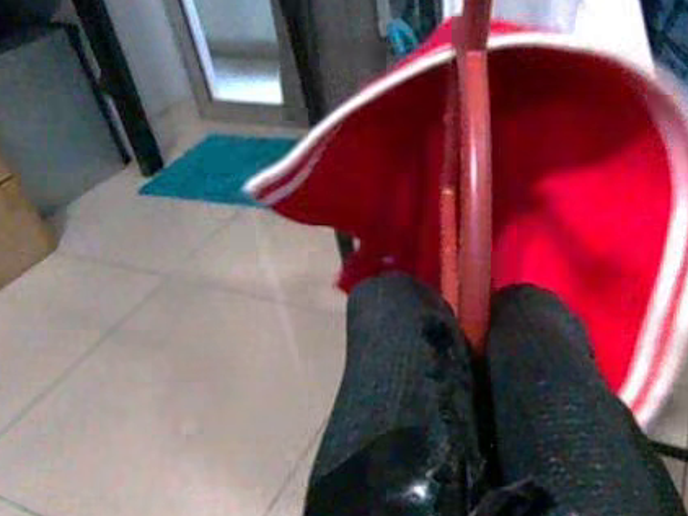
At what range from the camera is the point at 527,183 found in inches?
5.64

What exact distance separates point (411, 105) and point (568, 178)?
0.037m

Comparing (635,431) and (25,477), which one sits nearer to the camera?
(635,431)

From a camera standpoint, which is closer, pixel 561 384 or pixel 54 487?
pixel 561 384

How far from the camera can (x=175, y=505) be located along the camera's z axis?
1.005 meters

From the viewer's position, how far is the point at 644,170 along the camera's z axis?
0.118m

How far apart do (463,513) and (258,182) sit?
4.18 inches

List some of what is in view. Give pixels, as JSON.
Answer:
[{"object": "thin red hanger stem", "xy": [468, 152]}]

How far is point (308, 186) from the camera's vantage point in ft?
0.492

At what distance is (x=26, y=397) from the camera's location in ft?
4.091

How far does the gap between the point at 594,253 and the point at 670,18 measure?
47.8 cm

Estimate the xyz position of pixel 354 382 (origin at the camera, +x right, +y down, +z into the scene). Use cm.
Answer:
(0.1, 1.3, 7.0)

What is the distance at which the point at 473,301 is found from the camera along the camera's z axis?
86mm

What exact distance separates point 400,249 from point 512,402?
0.308ft

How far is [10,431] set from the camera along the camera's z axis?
1191 mm

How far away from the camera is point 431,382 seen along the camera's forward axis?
0.218 ft

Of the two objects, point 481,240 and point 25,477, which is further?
point 25,477

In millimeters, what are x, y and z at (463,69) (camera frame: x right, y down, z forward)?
(20, -31, 105)
